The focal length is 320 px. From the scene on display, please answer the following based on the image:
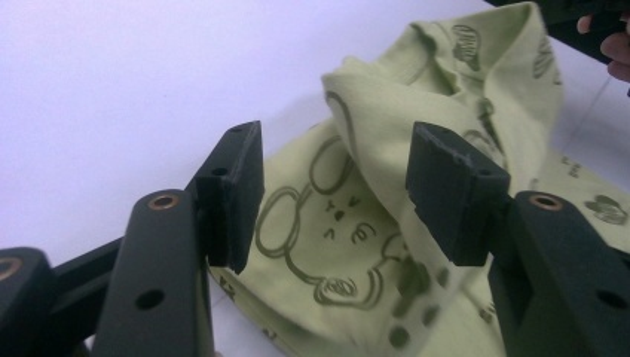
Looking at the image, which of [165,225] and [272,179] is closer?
[165,225]

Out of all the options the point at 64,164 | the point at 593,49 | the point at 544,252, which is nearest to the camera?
the point at 544,252

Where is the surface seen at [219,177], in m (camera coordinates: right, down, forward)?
(-0.024, 0.000, 0.080)

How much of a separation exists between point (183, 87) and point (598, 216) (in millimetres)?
307

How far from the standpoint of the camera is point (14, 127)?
18.8 cm

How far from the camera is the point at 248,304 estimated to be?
0.500ft

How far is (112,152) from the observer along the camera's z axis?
191 mm

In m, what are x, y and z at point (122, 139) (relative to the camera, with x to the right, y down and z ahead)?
(-0.118, -0.024, 0.197)

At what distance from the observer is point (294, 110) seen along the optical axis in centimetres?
24.3

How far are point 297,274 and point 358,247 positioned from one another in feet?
0.112

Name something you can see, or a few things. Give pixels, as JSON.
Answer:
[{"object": "green trousers", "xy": [387, 216]}]

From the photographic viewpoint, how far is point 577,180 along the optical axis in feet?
0.808

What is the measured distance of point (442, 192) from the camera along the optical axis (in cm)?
9.4

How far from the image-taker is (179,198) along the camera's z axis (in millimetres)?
80

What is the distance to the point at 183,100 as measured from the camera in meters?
0.227

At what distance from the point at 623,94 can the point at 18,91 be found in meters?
0.552

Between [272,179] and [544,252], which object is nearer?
[544,252]

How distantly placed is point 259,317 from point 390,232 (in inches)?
3.06
